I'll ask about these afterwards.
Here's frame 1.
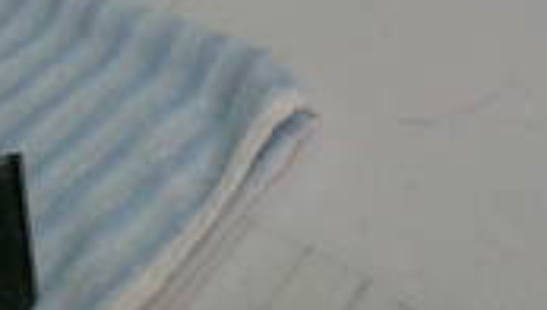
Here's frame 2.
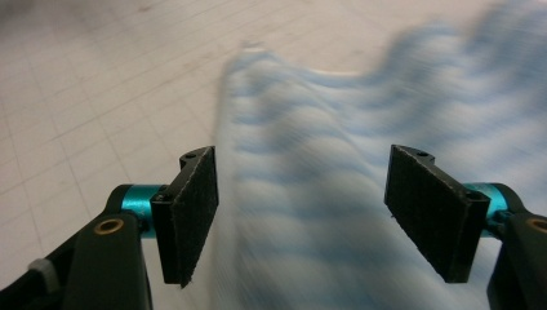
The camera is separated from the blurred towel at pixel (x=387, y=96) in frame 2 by 17 centimeters.
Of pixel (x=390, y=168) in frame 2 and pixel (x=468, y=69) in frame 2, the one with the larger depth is pixel (x=468, y=69) in frame 2.
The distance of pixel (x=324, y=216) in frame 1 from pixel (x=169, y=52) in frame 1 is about 10 centimeters.
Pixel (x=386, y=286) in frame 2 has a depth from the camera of 11 centimeters.
